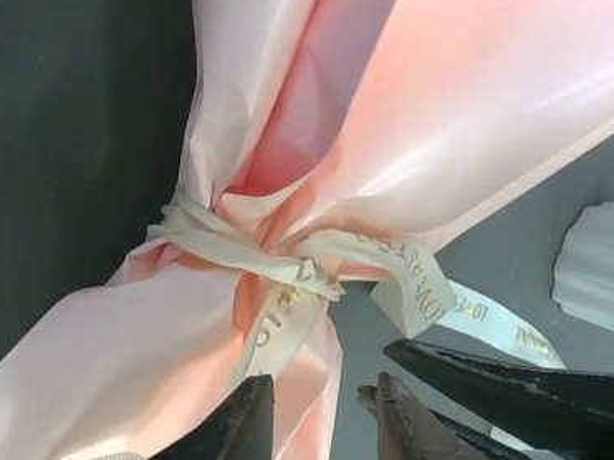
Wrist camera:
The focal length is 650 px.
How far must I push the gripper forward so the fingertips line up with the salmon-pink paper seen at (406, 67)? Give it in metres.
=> 0.073 metres.
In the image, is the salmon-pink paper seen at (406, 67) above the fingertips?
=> Yes.
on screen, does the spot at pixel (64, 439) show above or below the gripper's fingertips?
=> Below.
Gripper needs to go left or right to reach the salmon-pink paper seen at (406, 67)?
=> Right.
